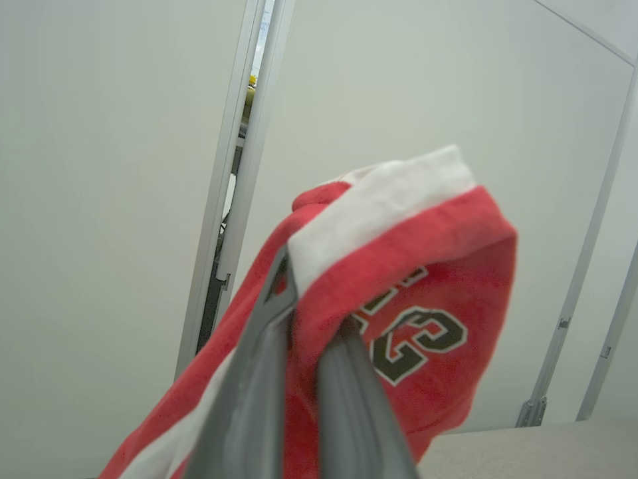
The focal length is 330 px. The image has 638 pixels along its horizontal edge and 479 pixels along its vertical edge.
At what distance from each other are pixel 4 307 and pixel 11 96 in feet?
1.05

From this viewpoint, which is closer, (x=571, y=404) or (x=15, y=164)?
(x=15, y=164)

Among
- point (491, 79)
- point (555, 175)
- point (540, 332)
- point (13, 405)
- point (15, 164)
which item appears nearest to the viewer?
point (15, 164)

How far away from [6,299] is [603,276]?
1410mm

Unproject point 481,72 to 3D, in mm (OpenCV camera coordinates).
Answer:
(350, -361, 701)

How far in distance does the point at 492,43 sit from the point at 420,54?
7.61 inches

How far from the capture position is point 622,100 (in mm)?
925

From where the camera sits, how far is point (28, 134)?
43.9 cm

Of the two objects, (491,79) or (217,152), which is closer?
(217,152)

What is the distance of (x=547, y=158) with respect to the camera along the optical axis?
85.8cm

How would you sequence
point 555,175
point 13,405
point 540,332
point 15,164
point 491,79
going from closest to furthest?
point 15,164
point 13,405
point 491,79
point 555,175
point 540,332

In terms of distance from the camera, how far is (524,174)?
2.773 ft

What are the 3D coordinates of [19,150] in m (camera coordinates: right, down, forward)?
(-0.436, -0.129, 0.439)

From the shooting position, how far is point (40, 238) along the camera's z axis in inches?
18.70

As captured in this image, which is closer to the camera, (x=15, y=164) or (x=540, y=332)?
(x=15, y=164)

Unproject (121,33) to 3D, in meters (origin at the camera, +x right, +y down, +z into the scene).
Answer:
(-0.294, -0.306, 0.457)

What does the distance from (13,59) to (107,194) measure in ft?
0.71

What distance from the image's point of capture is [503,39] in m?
0.70

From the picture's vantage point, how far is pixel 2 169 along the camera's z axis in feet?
1.43

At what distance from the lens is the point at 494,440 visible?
497 millimetres

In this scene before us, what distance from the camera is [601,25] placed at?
0.79 meters

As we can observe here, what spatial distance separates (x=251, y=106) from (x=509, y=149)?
2.057 ft

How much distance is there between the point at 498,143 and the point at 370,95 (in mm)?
366
